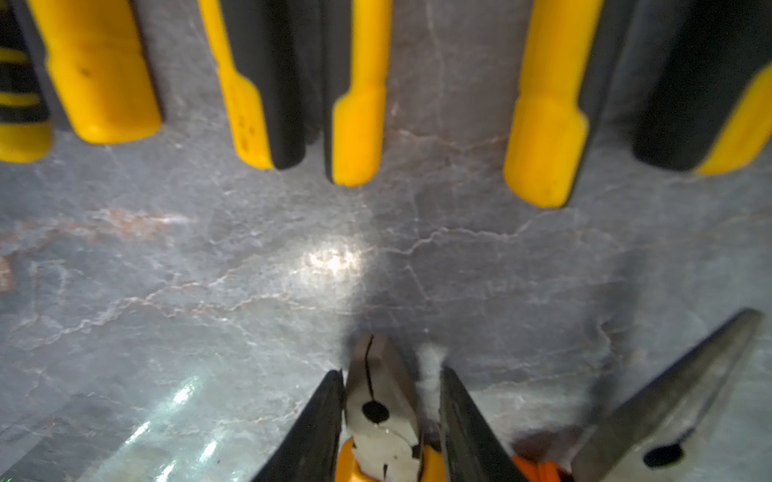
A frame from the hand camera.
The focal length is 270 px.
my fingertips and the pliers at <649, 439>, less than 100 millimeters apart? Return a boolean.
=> true
